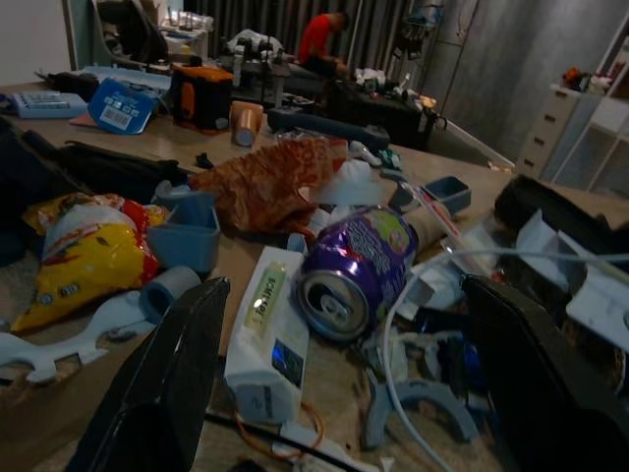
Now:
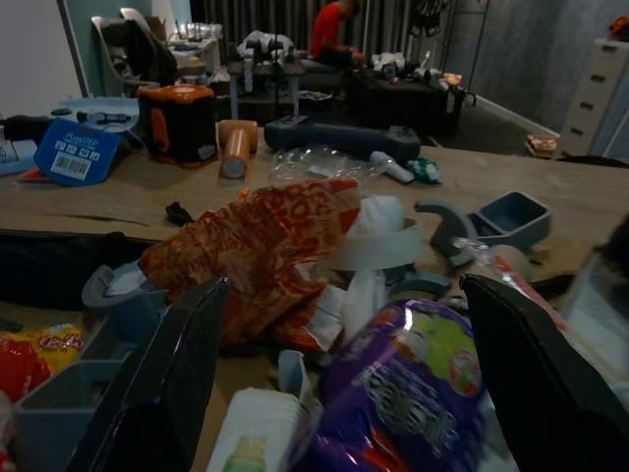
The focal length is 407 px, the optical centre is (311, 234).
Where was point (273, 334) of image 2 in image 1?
[284, 227]
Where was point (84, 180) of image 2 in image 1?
[125, 130]
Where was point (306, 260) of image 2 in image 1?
[309, 184]
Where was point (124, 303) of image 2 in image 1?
[190, 197]
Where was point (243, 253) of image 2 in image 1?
[268, 178]
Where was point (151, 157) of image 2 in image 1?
[175, 122]
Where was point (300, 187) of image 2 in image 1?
[309, 140]
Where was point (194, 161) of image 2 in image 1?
[211, 129]
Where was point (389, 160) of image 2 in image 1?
[364, 148]
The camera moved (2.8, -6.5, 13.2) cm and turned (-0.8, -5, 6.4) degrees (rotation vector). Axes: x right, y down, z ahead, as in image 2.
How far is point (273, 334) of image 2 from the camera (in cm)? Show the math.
In image 1: (284, 227)
Lens distortion: small
Without the rotation = (284, 227) rotated by (0.8, 5, -6.4) degrees = (319, 222)
Shift in y = 222 - 334 = -112 px
Pixels from centre = 222 - 234 = -12 px
Depth = (focal length * move down - pixels from centre * move ahead) / shift = (407 * (-6.5) - (-12) * 13.2) / (-112) = (-2645.5 - (-158.4)) / (-112) = -2487.1 / (-112) = 22.2 cm
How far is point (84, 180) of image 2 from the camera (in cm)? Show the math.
In image 1: (125, 130)
Lens distortion: small
Without the rotation = (125, 130) rotated by (0.8, 5, -6.4) degrees = (156, 147)
Shift in x = 156 - 84 = 72 px
Pixels from centre = 156 - 311 = -155 px
Depth = (focal length * move right - pixels from centre * move ahead) / shift = (407 * 2.8 - (-155) * 13.2) / 72 = (1139.6 - (-2046)) / 72 = 3185.6 / 72 = 44.2 cm
